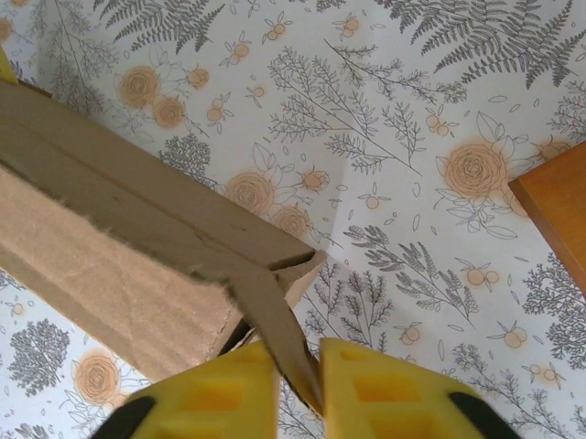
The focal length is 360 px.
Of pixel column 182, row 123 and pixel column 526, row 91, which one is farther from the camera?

pixel column 182, row 123

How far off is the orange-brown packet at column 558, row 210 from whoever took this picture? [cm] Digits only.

23.2

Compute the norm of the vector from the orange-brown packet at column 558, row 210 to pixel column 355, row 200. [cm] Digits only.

13.4

